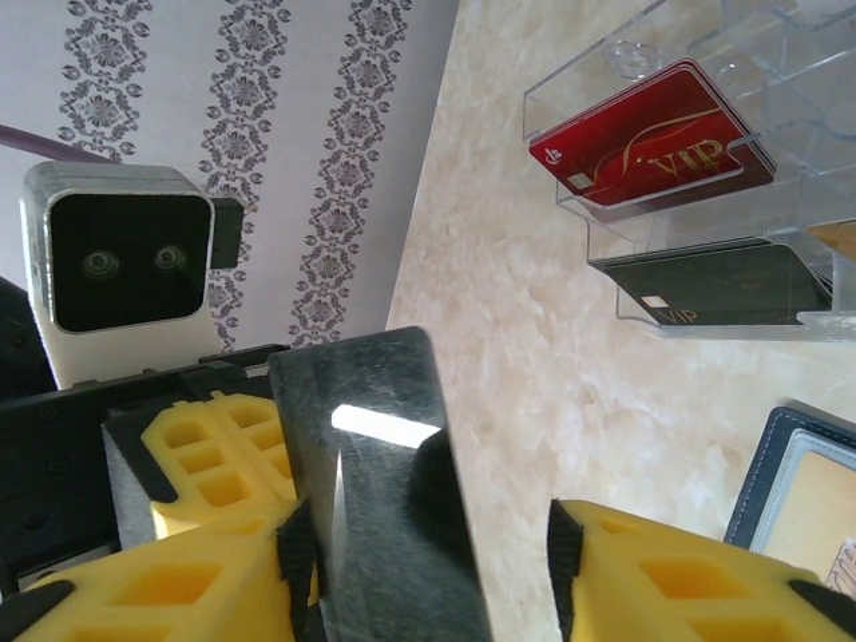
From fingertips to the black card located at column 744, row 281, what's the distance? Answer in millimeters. around 167 mm
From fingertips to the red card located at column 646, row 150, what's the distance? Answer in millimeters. around 170 mm
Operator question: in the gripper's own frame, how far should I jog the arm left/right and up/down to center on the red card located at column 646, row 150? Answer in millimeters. right by 84 mm and up by 46 mm
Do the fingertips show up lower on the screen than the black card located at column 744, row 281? yes
